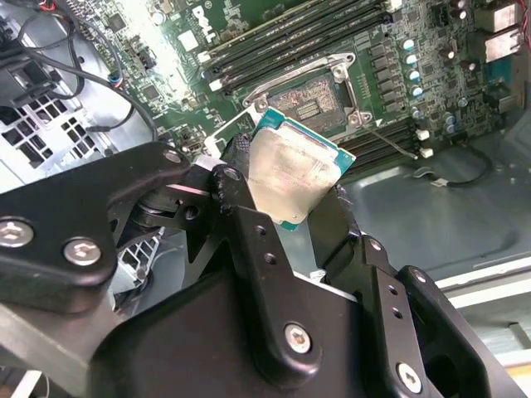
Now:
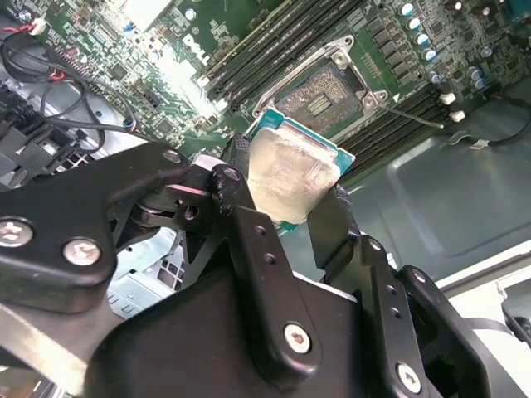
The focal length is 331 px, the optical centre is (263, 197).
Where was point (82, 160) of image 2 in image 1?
[51, 104]
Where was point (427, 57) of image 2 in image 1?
[414, 93]
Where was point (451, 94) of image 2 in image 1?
[426, 132]
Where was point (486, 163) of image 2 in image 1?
[441, 201]
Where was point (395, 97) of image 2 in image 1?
[377, 121]
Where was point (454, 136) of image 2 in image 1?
[419, 170]
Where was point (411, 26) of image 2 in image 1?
[408, 61]
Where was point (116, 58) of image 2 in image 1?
[117, 7]
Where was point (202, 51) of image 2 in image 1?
[209, 27]
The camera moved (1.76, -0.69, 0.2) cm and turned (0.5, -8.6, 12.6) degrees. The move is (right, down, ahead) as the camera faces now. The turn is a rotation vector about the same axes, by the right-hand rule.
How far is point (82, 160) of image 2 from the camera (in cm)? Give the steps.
In image 1: (51, 104)
Lens distortion: small
With the camera's turn undone = (51, 104) rotated by (-0.5, 8.6, -12.6) degrees = (102, 154)
Shift in x = 102 - 82 = 20 px
Pixels from centre = 102 - 263 = -161 px
Depth = (focal length * move right - pixels from centre * move ahead) / shift = (331 * 1.76 - (-161) * 0.2) / 20 = (582.56 - (-32.2)) / 20 = 614.76 / 20 = 30.7 cm
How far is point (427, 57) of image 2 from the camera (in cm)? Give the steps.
In image 1: (414, 93)
Lens distortion: small
With the camera's turn undone = (414, 93) rotated by (-0.5, 8.6, -12.6) degrees = (449, 50)
Shift in x = 449 - 427 = 22 px
Pixels from centre = 449 - 263 = 186 px
Depth = (focal length * move right - pixels from centre * move ahead) / shift = (331 * 1.76 - 186 * 0.2) / 22 = (582.56 - 37.2) / 22 = 545.36 / 22 = 24.8 cm
